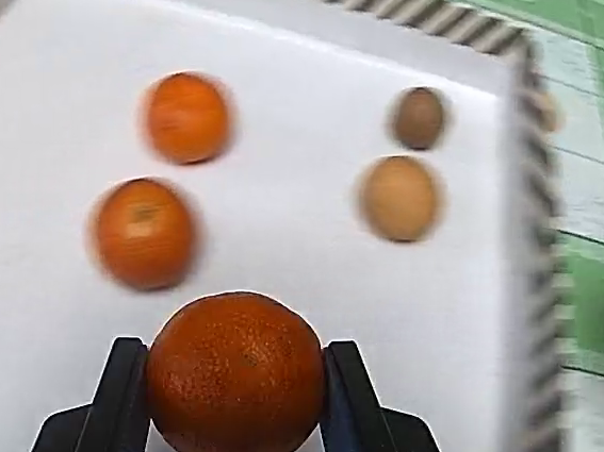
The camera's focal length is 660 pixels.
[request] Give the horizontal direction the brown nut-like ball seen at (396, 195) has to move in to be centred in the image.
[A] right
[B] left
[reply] B
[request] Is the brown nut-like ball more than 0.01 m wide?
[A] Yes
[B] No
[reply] A
